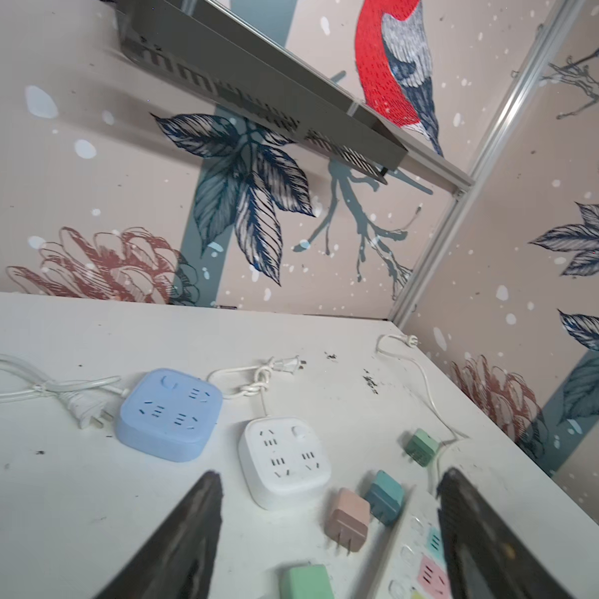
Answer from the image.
[request] To drag the green plug at (423, 446) away from the white socket block at (286, 466), should I pull it rightward in the picture?
1: no
2: yes
[reply] 2
[request] If the green plug at (423, 446) were nudged slightly to the right from the camera's view, would the green plug at (423, 446) and the white socket block at (286, 466) end up further apart or closer together?
1: closer together
2: further apart
[reply] 2
